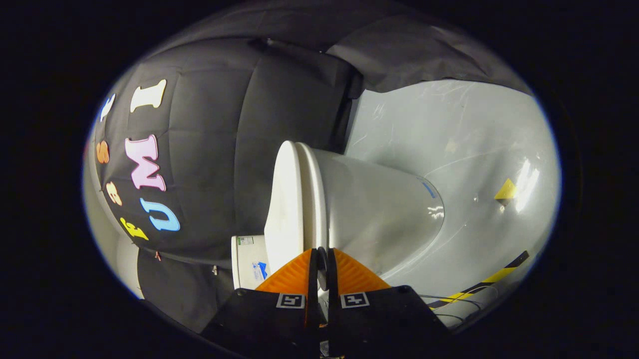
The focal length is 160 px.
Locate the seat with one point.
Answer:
(315, 199)

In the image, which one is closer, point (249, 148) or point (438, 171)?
point (438, 171)

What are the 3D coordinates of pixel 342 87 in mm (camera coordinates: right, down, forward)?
(107, -627, 762)

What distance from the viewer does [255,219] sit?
984 millimetres

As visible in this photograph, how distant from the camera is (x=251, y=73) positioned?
50.9 centimetres

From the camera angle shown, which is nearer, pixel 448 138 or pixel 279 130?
pixel 448 138

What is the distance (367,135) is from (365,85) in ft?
1.285

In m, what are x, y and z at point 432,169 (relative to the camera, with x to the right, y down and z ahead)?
(0.395, -0.054, 0.488)

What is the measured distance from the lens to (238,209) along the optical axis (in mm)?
886

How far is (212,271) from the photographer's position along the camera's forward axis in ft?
3.150

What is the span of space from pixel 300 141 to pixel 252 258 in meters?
0.699

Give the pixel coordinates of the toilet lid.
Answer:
(284, 199)

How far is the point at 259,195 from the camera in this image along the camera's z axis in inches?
35.91

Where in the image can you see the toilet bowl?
[379,209]

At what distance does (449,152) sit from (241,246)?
881 mm

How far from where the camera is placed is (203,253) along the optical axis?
2.948 feet

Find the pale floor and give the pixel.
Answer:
(474, 149)

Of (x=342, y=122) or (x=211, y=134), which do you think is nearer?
(x=211, y=134)

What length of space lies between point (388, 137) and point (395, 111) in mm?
156

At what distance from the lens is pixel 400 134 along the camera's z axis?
2.063 ft

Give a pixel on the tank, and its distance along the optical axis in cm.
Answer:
[249,262], 47.9 cm

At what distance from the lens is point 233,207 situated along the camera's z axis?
861 mm
